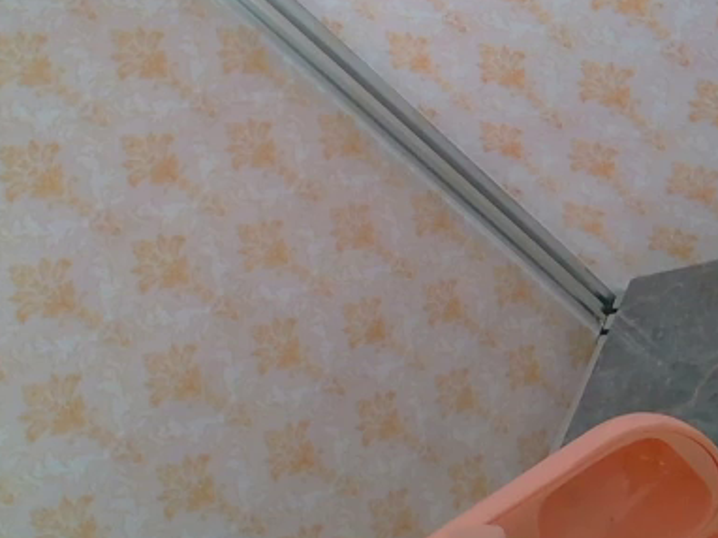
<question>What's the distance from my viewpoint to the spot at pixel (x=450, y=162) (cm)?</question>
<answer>77.8 cm</answer>
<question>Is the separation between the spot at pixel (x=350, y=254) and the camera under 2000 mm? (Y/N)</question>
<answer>Y</answer>
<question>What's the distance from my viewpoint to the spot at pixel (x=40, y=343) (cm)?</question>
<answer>60.3 cm</answer>
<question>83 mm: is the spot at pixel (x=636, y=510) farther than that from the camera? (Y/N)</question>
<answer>Y</answer>
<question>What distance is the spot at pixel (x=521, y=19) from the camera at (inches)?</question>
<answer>23.6 in</answer>
